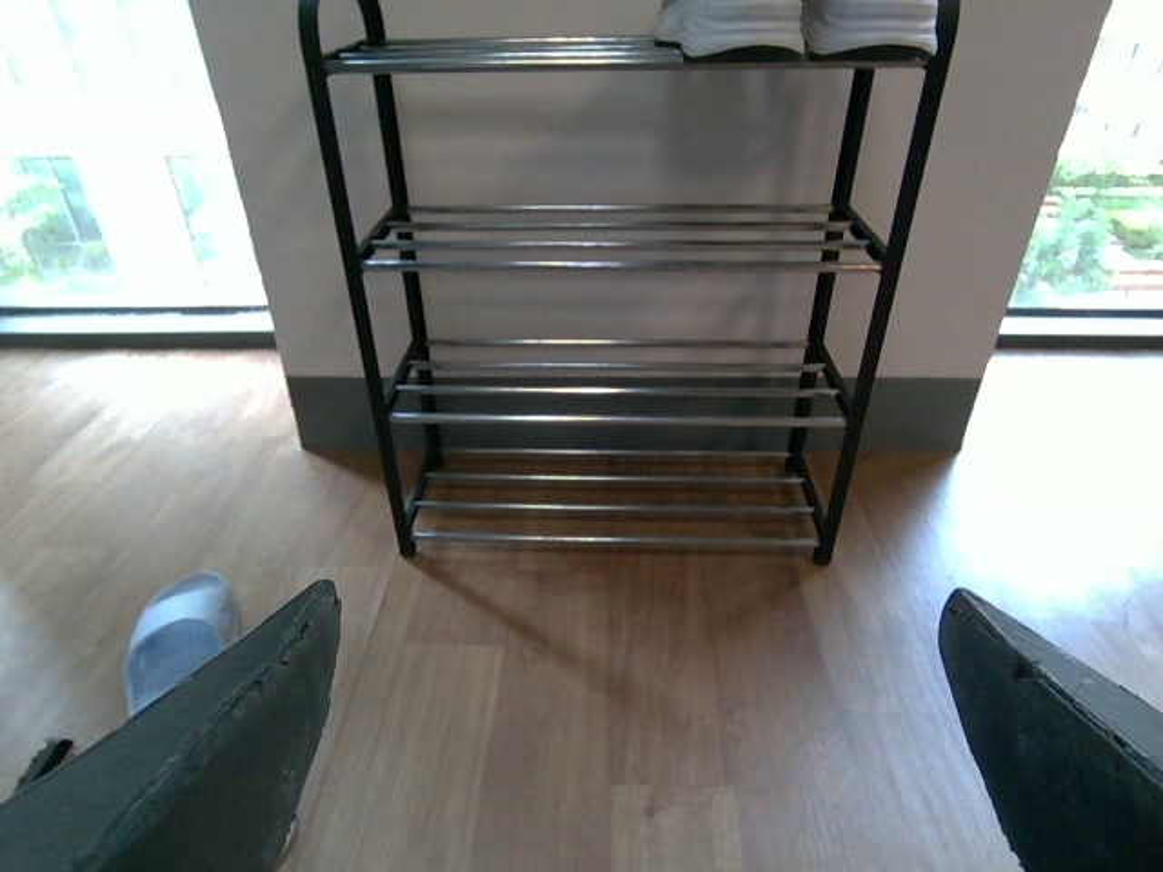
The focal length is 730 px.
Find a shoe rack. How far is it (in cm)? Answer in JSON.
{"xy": [700, 473], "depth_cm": 100.6}
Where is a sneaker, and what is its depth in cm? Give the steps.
Location: (720, 28)
Edge pixels: (680, 29), (800, 29)
Span in the image = 800 - 680 = 120 px
Physical span: about 8.7 cm
Distance = focal length * physical span / span in the image = 730 * 8.7 / 120 = 52.9 cm
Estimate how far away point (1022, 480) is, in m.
0.986
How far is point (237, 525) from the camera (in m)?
0.914
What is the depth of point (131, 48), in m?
1.200
